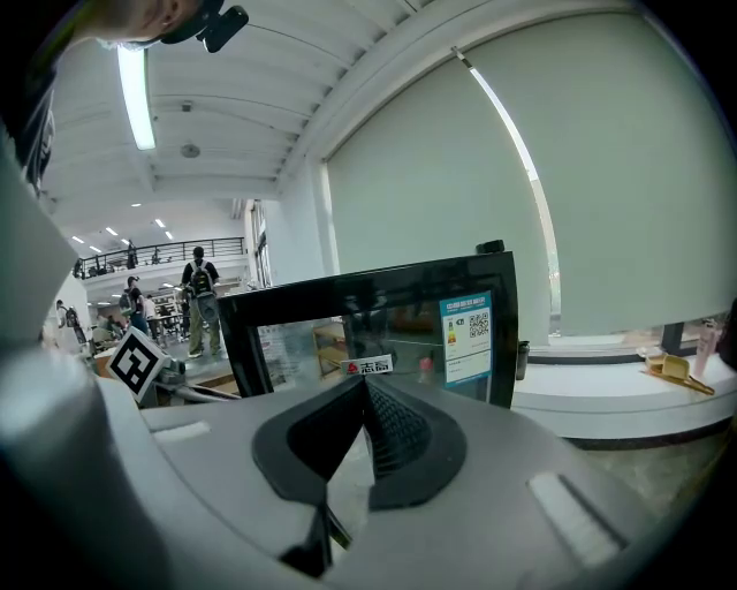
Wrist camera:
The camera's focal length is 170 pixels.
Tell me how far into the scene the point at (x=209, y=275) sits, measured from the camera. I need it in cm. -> 216.6 centimeters
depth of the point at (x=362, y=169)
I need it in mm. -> 1428 millimeters
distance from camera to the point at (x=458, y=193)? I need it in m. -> 0.912 meters
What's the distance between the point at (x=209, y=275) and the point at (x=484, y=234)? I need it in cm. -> 336.4 centimeters
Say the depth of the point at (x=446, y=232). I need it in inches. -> 40.3 inches
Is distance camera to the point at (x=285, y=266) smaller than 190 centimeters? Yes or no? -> no
